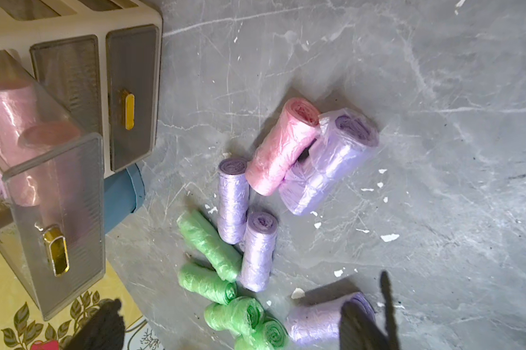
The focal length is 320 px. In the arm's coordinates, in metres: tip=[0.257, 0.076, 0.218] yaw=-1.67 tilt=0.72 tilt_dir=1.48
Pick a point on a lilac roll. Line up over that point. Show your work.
Lilac roll: at (344, 145)
Where the gripper would land: (418, 106)
Error right in the image: about -0.035 m
Error up in the image: about -0.029 m
Image right, in the arm's axes = (cos(yaw), sin(yaw)) = (cos(-1.67), sin(-1.67)) = (-0.099, -0.995)
Image up, in the arm's axes = (-sin(yaw), cos(yaw)) = (0.995, -0.099)
Move = error right * image right + error up * image up = -0.035 * (-0.099, -0.995) + (-0.029) * (0.995, -0.099) = (-0.025, 0.038) m
Goal = tip + move = (0.257, 0.076) + (-0.025, 0.038) = (0.232, 0.114) m
Length of the move = sqrt((-0.025)^2 + 0.038^2) = 0.045 m
Lined up already (within 0.02 m)? 0.045 >= 0.02, so no
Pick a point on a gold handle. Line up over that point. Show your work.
Gold handle: at (55, 240)
Where the gripper would land: (418, 106)
Error right in the image: about -0.176 m
Error up in the image: about -0.089 m
Image right, in the arm's axes = (cos(yaw), sin(yaw)) = (cos(-1.67), sin(-1.67)) = (-0.099, -0.995)
Image up, in the arm's axes = (-sin(yaw), cos(yaw)) = (0.995, -0.099)
Move = error right * image right + error up * image up = -0.176 * (-0.099, -0.995) + (-0.089) * (0.995, -0.099) = (-0.071, 0.184) m
Goal = tip + move = (0.257, 0.076) + (-0.071, 0.184) = (0.186, 0.260) m
Length of the move = sqrt((-0.071)^2 + 0.184^2) = 0.197 m
Lined up already (within 0.02 m)? 0.197 >= 0.02, so no
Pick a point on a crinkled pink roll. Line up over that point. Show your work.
Crinkled pink roll: at (293, 131)
Where the gripper would land: (418, 106)
Error right in the image: about -0.080 m
Error up in the image: about -0.033 m
Image right, in the arm's axes = (cos(yaw), sin(yaw)) = (cos(-1.67), sin(-1.67)) = (-0.099, -0.995)
Image up, in the arm's axes = (-sin(yaw), cos(yaw)) = (0.995, -0.099)
Move = error right * image right + error up * image up = -0.080 * (-0.099, -0.995) + (-0.033) * (0.995, -0.099) = (-0.025, 0.083) m
Goal = tip + move = (0.257, 0.076) + (-0.025, 0.083) = (0.232, 0.159) m
Length of the move = sqrt((-0.025)^2 + 0.083^2) = 0.087 m
Lined up already (within 0.02 m)? 0.087 >= 0.02, so no
